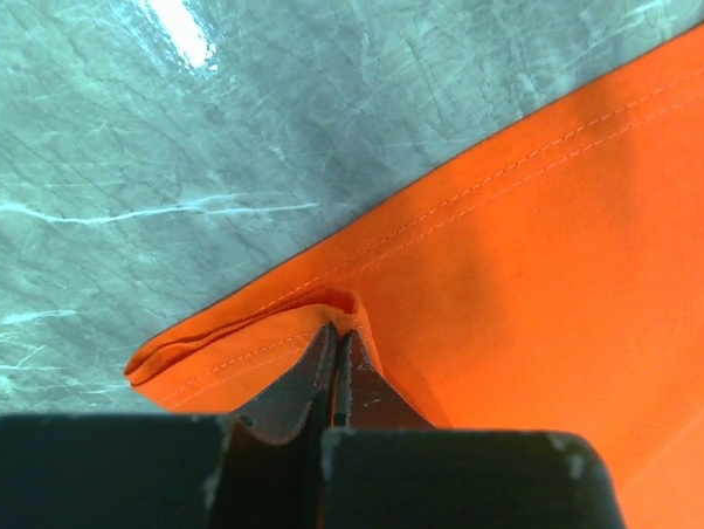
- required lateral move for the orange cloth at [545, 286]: Right
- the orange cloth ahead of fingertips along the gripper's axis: 0.030 meters
